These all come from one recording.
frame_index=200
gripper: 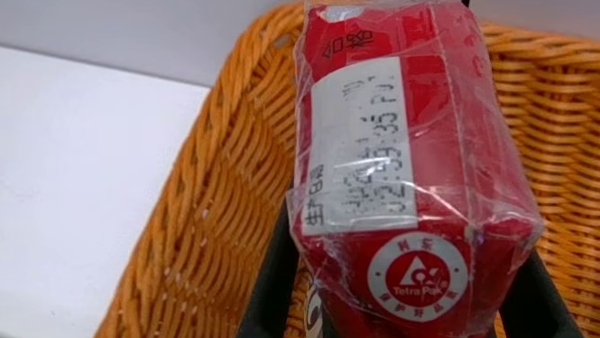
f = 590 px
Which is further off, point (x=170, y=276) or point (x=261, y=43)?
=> point (x=261, y=43)
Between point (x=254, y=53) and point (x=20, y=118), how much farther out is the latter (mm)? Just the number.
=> 116
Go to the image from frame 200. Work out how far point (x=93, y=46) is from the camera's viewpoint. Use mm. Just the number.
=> 342
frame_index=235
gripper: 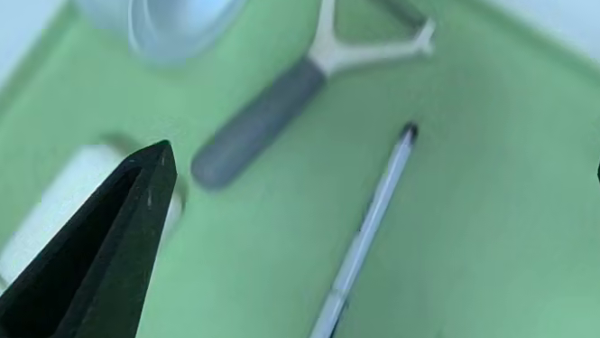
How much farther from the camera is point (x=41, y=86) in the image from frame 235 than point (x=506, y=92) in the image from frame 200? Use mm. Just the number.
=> 105
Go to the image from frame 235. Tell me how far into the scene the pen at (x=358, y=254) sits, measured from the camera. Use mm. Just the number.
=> 291
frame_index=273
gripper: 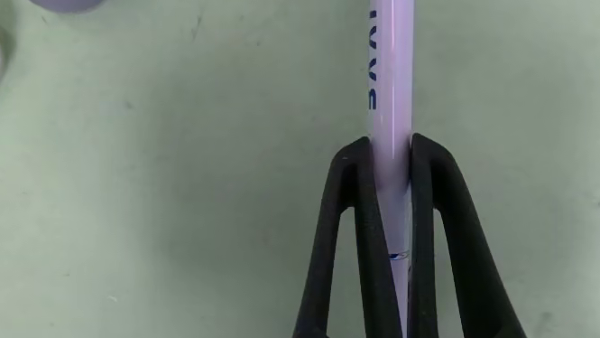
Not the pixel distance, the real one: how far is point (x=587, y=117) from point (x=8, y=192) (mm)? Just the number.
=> 146
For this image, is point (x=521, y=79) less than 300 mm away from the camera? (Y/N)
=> Y
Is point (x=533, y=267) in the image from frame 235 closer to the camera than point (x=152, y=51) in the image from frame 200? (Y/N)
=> Y
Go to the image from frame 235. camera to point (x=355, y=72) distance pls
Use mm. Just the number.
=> 309
